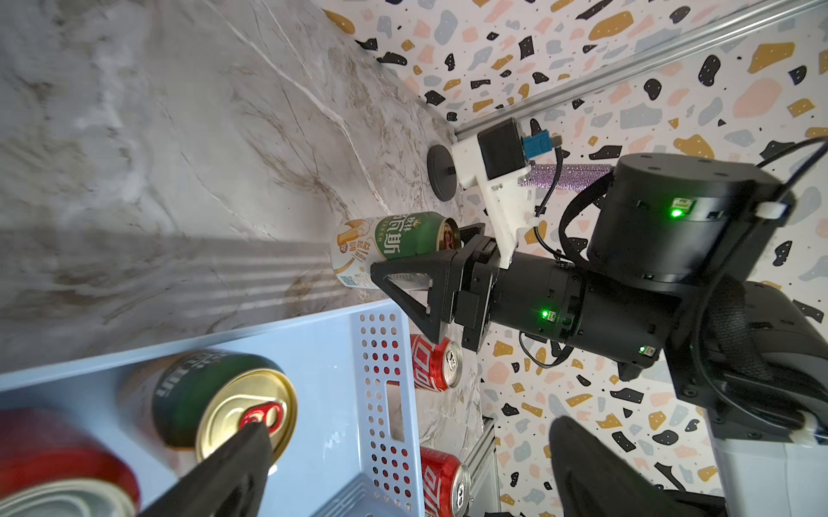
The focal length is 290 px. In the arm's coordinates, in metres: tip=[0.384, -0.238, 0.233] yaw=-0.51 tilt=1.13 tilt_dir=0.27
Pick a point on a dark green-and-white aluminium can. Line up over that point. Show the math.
Dark green-and-white aluminium can: at (393, 238)
Going straight down, the gripper lands at: (243, 400)
Gap right in the image: about 0.094 m
Gap up in the image: about 0.104 m
Image right, in the arm's axes = (cos(yaw), sin(yaw)) = (cos(-0.51), sin(-0.51)) = (0.873, -0.488)
Image up, in the arm's axes = (-sin(yaw), cos(yaw)) = (0.488, 0.873)
Move = gap right * image right + gap up * image up = 0.094 * (0.873, -0.488) + 0.104 * (0.488, 0.873) = (0.133, 0.045) m
Goal = tip + move = (0.384, -0.238) + (0.133, 0.045) = (0.517, -0.193) m
Length of the move = sqrt(0.133^2 + 0.045^2) = 0.140 m
Lined up before the move (within 0.02 m)? 0.140 >= 0.02, so no
